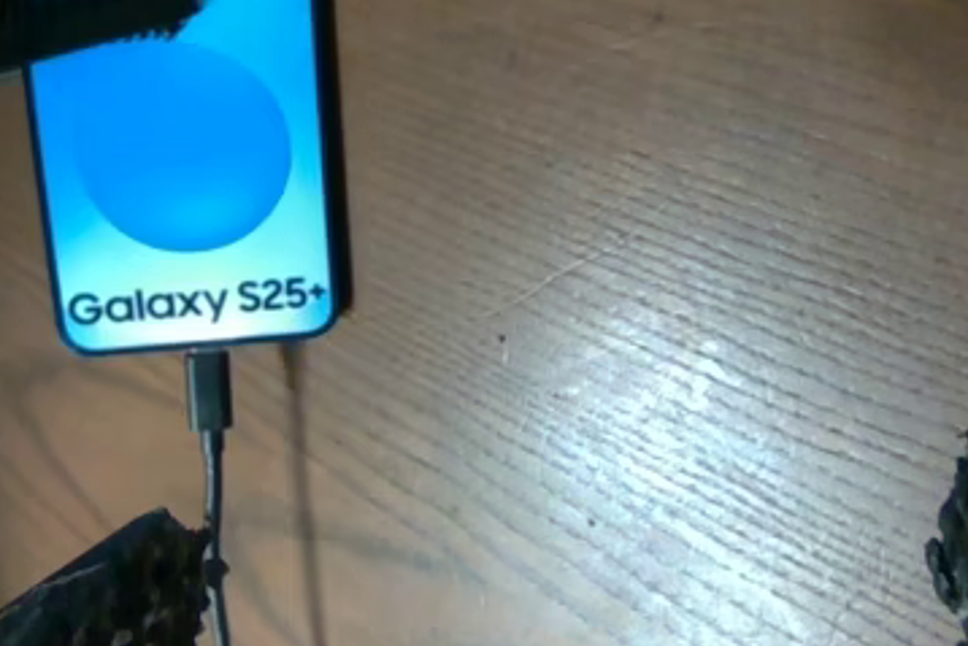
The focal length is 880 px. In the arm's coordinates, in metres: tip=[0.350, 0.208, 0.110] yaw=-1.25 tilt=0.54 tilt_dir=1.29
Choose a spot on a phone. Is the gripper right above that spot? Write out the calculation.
Phone: at (185, 125)
Going straight down, the gripper lands at: (766, 337)
Offset right in the image ~ -0.151 m
Offset up in the image ~ 0.047 m
Image right, in the arm's axes = (cos(yaw), sin(yaw)) = (cos(-1.25), sin(-1.25)) = (0.315, -0.949)
Image up, in the arm's axes = (-sin(yaw), cos(yaw)) = (0.949, 0.315)
Move = offset right * image right + offset up * image up = -0.151 * (0.315, -0.949) + 0.047 * (0.949, 0.315) = (-0.003, 0.158) m
Goal = tip + move = (0.350, 0.208) + (-0.003, 0.158) = (0.347, 0.366) m
Length of the move = sqrt((-0.003)**2 + 0.158**2) = 0.158 m
Lined up (within 0.02 m)? 0.158 >= 0.02, so no
